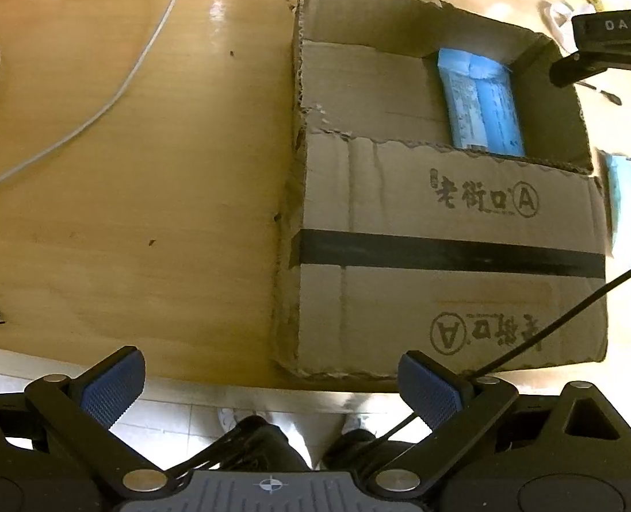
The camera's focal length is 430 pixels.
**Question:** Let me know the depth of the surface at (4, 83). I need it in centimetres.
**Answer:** Depth: 27.8 cm.

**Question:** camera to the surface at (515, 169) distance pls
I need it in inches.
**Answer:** Somewhere near 9.9 in.

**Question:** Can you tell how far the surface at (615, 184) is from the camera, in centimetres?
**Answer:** Roughly 36.6 cm from the viewpoint.

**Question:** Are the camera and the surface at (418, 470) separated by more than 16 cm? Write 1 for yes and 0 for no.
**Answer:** 0

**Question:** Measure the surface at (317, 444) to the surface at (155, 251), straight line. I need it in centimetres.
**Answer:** About 83.8 cm, straight-line.

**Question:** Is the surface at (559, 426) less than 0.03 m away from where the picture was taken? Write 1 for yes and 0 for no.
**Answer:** 0

